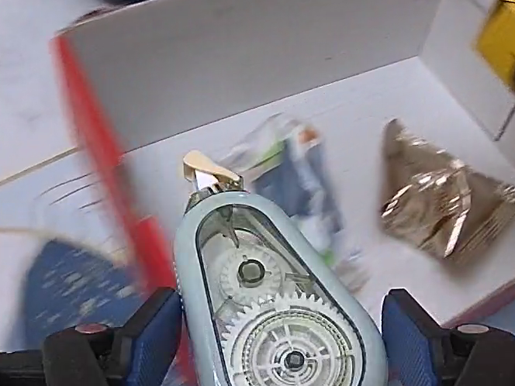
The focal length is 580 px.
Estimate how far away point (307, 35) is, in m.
0.372
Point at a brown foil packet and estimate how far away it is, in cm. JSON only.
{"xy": [449, 209], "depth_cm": 32.3}
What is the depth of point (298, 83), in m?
0.403
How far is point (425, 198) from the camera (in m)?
0.324
